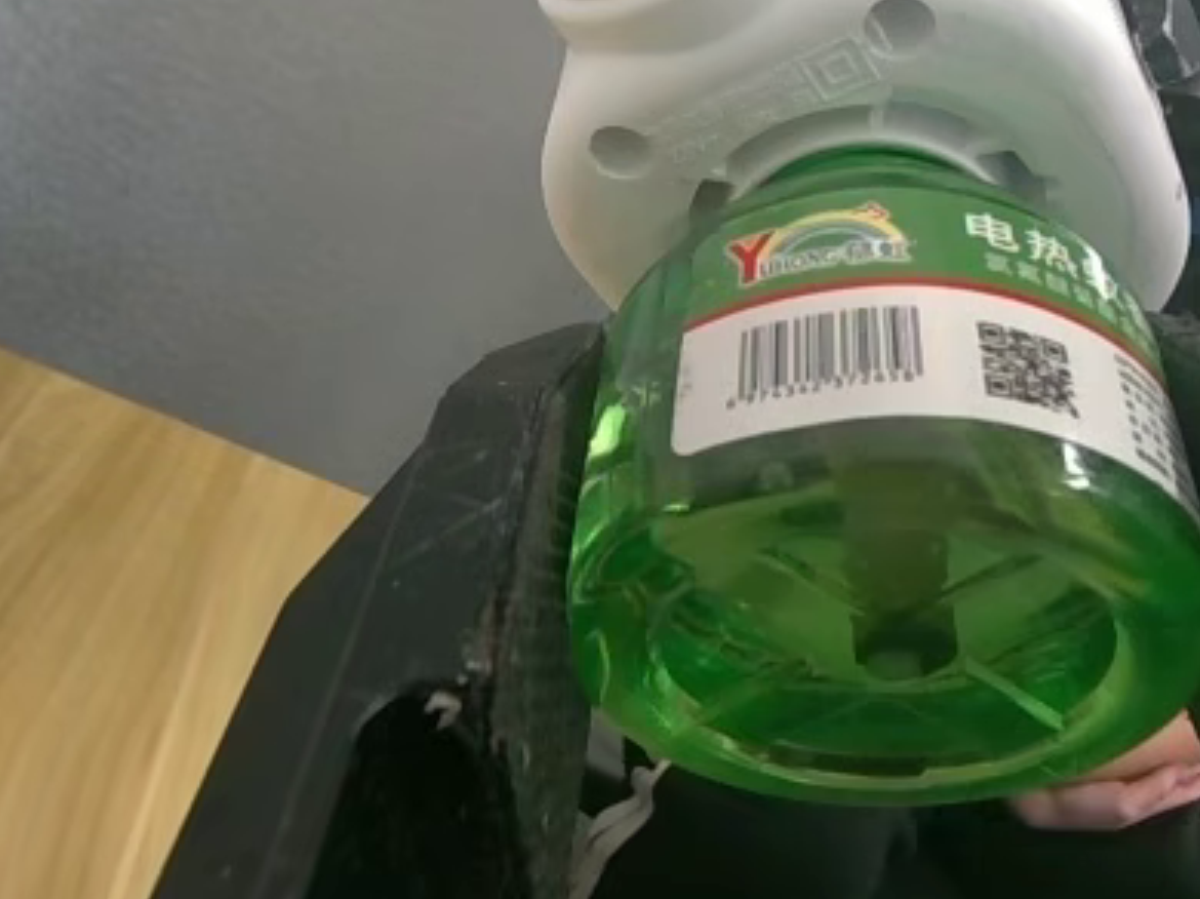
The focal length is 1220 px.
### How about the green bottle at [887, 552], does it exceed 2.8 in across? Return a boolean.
False

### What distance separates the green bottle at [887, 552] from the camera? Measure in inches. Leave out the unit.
2.8

